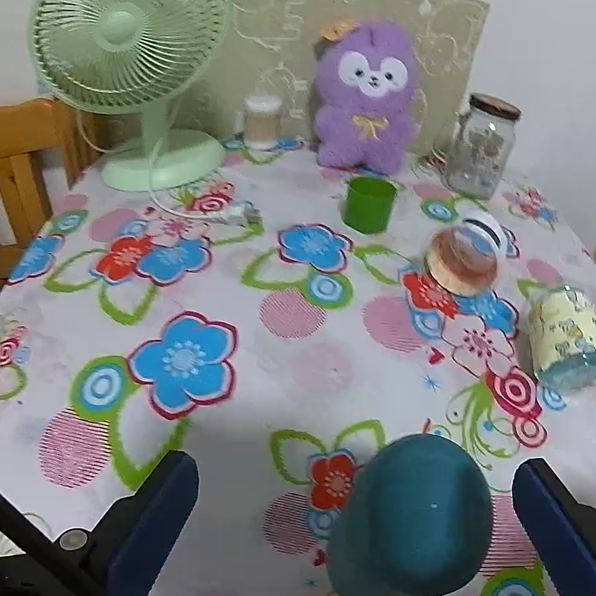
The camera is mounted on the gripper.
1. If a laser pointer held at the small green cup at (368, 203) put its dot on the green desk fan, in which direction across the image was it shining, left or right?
Left.
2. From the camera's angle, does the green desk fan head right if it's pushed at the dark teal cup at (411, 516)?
Yes.
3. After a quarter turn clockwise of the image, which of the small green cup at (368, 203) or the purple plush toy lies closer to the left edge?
The small green cup.
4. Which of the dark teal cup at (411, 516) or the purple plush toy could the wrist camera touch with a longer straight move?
The purple plush toy.
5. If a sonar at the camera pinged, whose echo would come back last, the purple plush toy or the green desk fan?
The purple plush toy.
